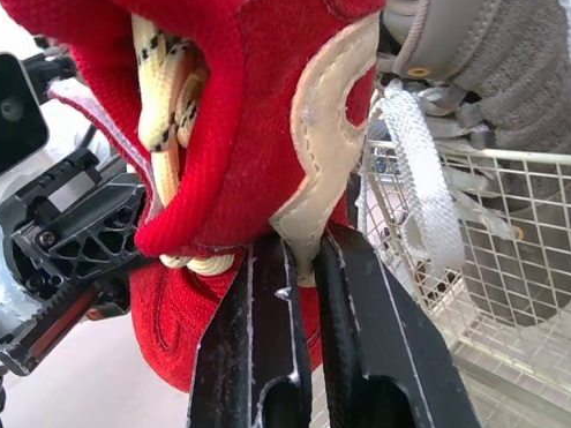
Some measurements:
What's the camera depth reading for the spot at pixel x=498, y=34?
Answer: 6.6 inches
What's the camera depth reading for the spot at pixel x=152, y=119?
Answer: 2.5 inches
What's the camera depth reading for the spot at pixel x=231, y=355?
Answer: 2.5 inches
